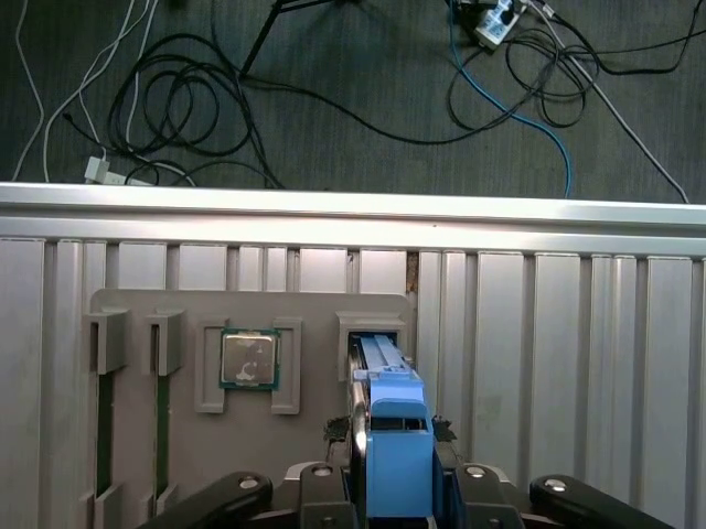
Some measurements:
(1) How wide must the gripper open to fit around the processor chip? No need to be exact. Write numbers in words.
Solution: thirty-five millimetres
(2) Estimate the distance between the camera and the processor chip. No need to be exact. Write numbers in words.
Solution: two hundred sixty-seven millimetres
